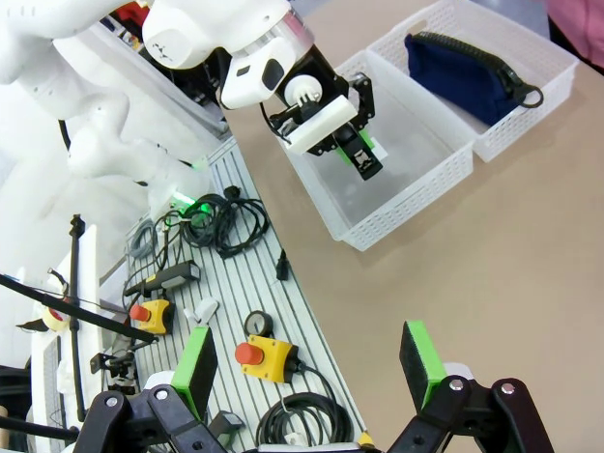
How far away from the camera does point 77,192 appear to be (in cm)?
174.2

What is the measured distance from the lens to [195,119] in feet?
7.401

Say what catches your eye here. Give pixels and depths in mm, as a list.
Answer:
- smaller basket (548, 87): 345 mm
- pouch (462, 76): 443 mm

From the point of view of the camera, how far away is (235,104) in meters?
0.354

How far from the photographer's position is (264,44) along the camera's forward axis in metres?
0.327

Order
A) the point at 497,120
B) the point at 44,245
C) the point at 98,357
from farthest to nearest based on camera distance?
the point at 44,245 > the point at 98,357 > the point at 497,120

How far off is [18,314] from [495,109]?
93.00 inches

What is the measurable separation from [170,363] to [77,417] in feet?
1.120

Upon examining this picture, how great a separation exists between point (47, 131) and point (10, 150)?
9.30 inches

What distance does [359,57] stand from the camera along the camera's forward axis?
554 mm

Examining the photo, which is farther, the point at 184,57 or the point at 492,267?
the point at 492,267

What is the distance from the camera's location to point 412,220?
0.462 metres

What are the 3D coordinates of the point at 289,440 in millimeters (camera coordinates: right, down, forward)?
(-22, 370, 529)

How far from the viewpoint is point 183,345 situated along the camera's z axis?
776 millimetres

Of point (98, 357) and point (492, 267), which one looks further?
point (98, 357)

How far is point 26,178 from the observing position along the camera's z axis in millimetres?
1458

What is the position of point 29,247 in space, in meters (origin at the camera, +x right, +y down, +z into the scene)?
(-1.589, 0.116, 1.610)

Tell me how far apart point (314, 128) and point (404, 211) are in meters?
0.176
